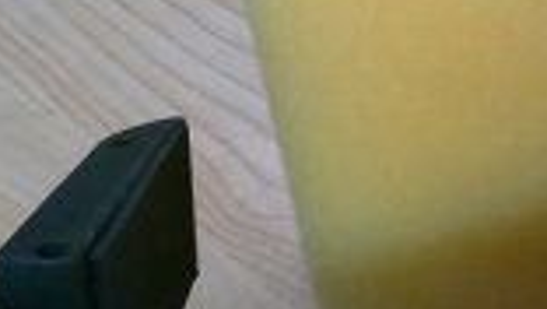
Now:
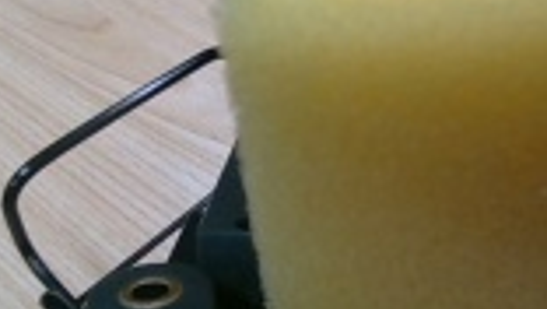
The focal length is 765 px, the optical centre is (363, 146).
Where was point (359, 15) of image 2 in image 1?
moved
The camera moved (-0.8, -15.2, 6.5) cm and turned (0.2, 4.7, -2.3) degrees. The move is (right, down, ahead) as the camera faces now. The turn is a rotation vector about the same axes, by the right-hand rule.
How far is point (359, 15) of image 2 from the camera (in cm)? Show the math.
Same point in image 1: it moved, so can't triangulate
Depth by eye ~ 3.8 cm
